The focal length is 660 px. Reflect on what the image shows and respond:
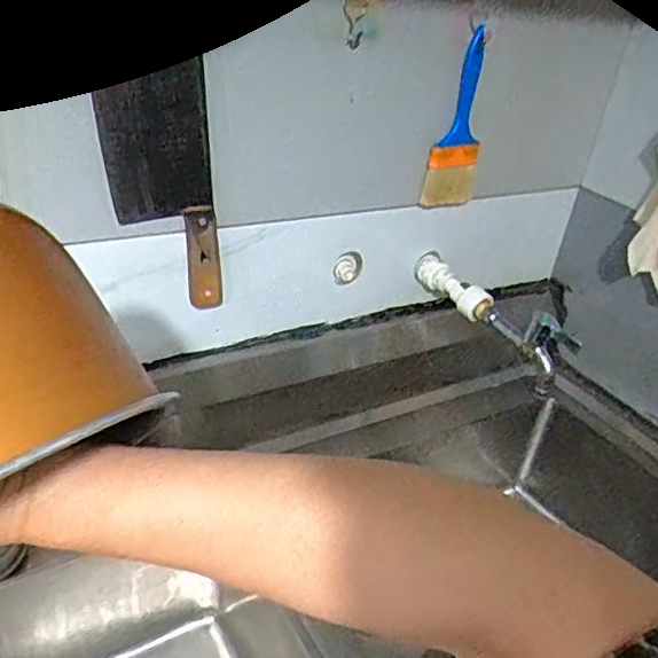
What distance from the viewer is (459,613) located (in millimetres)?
271

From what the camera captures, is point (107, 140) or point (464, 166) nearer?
point (107, 140)

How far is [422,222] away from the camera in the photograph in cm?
84.9

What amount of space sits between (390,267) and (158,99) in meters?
0.377

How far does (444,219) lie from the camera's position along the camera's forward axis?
2.836 ft

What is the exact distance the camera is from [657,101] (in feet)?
2.655

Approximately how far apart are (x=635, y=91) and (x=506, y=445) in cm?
56.5

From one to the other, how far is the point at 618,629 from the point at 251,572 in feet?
0.497

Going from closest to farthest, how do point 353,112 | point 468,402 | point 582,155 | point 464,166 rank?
point 353,112, point 464,166, point 582,155, point 468,402

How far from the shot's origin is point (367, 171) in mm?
784

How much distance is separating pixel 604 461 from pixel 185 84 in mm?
832

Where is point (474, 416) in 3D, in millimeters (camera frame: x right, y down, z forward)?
(245, 148, 1111)

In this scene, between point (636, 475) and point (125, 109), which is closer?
point (125, 109)

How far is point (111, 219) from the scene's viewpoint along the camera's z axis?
2.075 feet

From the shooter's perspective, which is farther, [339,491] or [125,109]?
[125,109]

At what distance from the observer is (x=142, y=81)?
587 millimetres

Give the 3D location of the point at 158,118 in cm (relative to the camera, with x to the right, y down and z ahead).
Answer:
(-15.8, -19.5, 60.9)

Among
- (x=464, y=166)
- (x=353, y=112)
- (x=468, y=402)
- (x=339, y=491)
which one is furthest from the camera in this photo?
(x=468, y=402)

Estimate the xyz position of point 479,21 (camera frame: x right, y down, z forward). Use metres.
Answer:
(0.166, -0.339, 0.722)

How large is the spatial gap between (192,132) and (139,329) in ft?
0.742

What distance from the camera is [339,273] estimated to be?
835 mm

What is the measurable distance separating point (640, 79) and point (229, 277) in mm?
595

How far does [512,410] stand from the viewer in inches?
41.23
